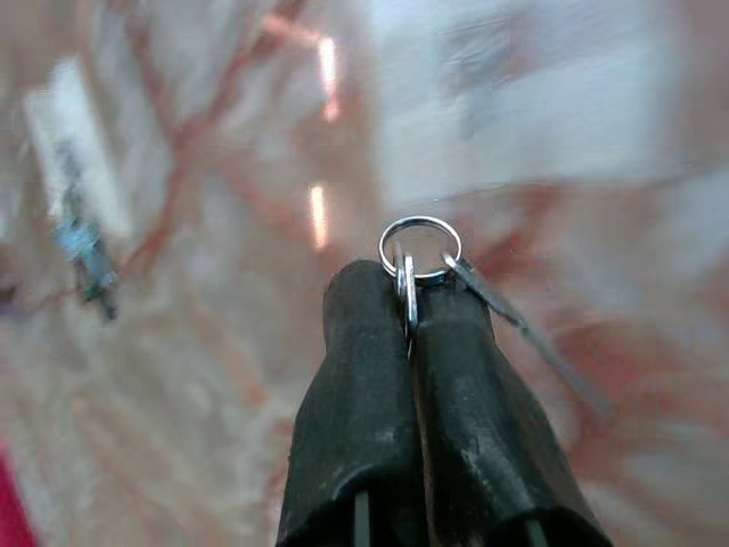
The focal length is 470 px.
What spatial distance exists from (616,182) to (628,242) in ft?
0.065

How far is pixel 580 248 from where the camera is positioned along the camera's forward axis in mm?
158

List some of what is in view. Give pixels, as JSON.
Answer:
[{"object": "small silver ring", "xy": [422, 253]}]

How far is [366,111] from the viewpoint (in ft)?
0.602

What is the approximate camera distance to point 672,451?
0.536 ft

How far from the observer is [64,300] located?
37.7 centimetres

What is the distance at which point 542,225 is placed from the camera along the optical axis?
0.530 ft

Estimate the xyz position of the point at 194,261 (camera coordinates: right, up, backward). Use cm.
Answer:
(-10.2, 0.7, -27.2)

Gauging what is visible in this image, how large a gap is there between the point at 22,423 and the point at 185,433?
0.336 m

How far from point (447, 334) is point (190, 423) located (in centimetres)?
30.9

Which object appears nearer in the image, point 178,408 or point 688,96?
point 688,96

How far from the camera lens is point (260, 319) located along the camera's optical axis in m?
0.256

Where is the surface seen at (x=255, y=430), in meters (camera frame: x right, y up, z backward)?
(-0.071, -0.100, -0.292)

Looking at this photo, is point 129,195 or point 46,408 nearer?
point 129,195

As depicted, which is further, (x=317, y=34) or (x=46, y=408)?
(x=46, y=408)

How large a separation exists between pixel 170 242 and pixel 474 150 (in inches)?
7.69

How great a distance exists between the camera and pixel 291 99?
0.201 meters

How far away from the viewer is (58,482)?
1.754 ft
